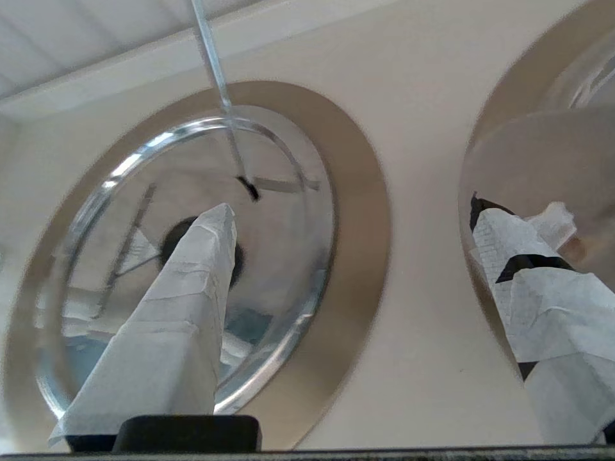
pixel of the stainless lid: (585, 173)
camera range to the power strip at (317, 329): No power strip in this image
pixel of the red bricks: Not visible
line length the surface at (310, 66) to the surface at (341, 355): 23 cm
